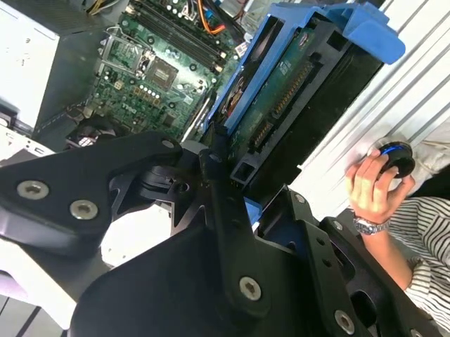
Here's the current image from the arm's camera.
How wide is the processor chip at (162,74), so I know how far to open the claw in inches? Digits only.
1.6
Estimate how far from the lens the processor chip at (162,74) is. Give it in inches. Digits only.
17.7
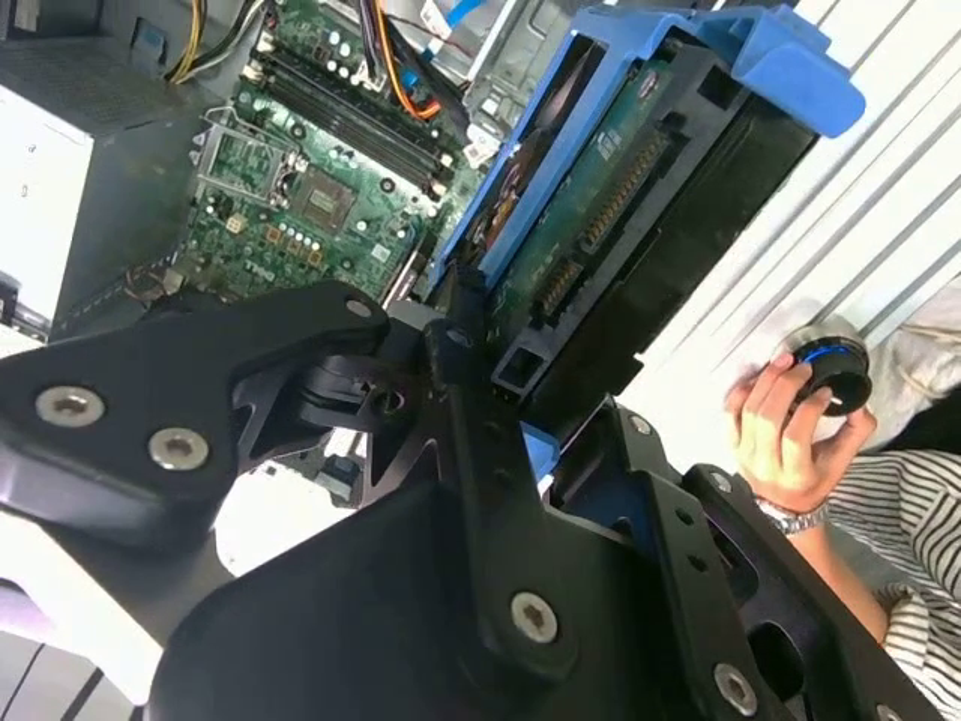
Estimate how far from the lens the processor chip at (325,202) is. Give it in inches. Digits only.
18.1
